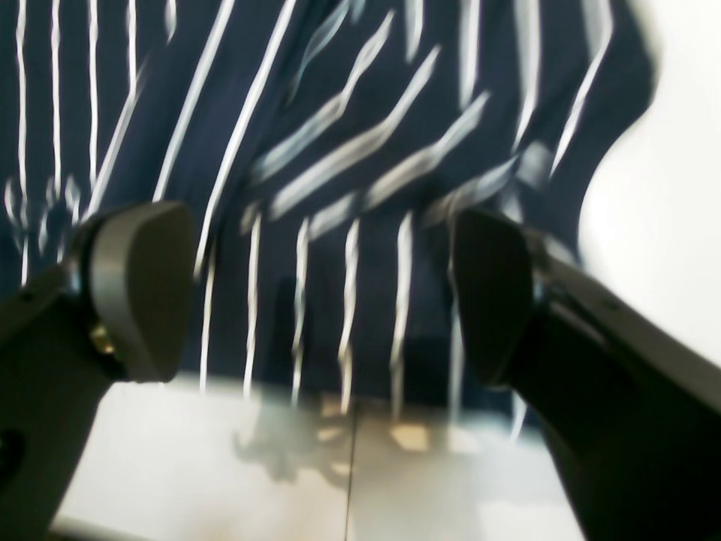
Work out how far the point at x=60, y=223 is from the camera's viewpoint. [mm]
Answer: Estimated at 236 mm.
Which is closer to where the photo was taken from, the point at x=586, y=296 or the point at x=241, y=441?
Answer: Should be the point at x=586, y=296.
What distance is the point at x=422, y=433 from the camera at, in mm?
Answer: 215 mm.
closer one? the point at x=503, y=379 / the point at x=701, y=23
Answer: The point at x=503, y=379, it seems.
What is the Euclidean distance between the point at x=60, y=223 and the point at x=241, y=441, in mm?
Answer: They're about 172 mm apart.
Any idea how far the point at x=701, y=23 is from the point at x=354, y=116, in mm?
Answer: Around 153 mm.
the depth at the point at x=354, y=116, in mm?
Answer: Somewhere near 209 mm.
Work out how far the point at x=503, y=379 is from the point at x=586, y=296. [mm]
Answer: Around 23 mm, point to point.
